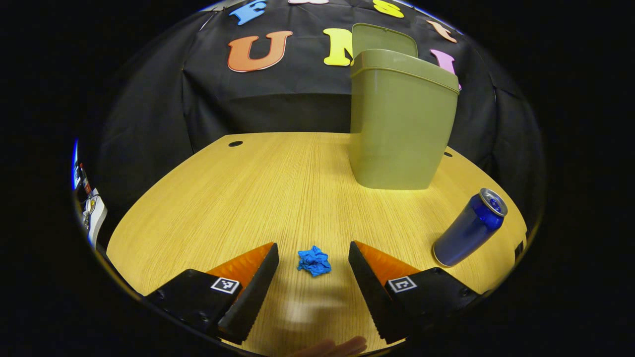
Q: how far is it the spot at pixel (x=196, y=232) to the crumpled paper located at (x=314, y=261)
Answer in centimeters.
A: 17.6 cm
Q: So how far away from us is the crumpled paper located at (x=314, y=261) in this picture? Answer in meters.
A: 0.150 m
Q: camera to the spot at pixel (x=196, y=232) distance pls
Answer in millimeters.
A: 175 mm
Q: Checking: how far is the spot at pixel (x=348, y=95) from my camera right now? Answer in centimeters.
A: 56.4 cm
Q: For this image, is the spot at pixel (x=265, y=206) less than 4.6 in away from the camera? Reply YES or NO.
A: NO
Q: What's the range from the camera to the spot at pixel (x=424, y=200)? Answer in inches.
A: 9.8 in
